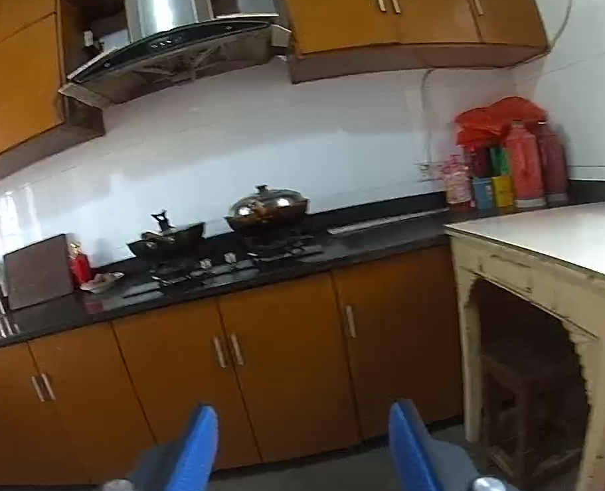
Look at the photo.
(1) In this picture, how far from the camera is the point at (281, 39)?
Solution: 1.43 m
(2) depth from camera for the point at (424, 306)
Solution: 1.28 m
(3) How far into the scene is the point at (308, 81), counting from the camera?
Solution: 1.70 m
(4) Say the depth of the point at (563, 62).
Solution: 1.35 m
